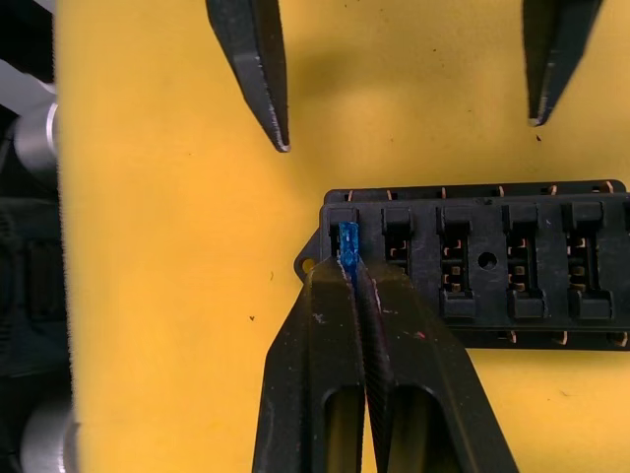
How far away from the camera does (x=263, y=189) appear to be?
0.14 m

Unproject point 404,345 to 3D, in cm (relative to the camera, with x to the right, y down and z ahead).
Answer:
(1.5, 1.9, 6.4)

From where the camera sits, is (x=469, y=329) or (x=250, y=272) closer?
(x=469, y=329)

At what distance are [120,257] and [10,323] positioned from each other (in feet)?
0.68

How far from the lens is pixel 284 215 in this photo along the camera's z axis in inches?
5.52

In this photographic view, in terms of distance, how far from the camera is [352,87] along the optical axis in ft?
0.48

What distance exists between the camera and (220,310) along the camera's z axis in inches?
5.45

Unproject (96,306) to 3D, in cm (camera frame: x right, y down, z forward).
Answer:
(-8.3, 2.8, 14.4)

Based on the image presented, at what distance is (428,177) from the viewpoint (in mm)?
138

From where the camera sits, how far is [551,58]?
9.0 cm

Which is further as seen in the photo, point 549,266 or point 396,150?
point 396,150

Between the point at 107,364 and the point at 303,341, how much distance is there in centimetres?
11.0

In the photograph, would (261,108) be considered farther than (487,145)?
No

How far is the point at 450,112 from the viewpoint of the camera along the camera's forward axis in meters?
0.14

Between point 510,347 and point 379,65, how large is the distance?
10.8 cm

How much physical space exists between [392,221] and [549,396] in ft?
0.25

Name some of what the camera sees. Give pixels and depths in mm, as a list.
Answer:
- tiny flat blue plastic fuse (348, 242): 106 mm

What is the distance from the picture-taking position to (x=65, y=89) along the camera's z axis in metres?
0.16
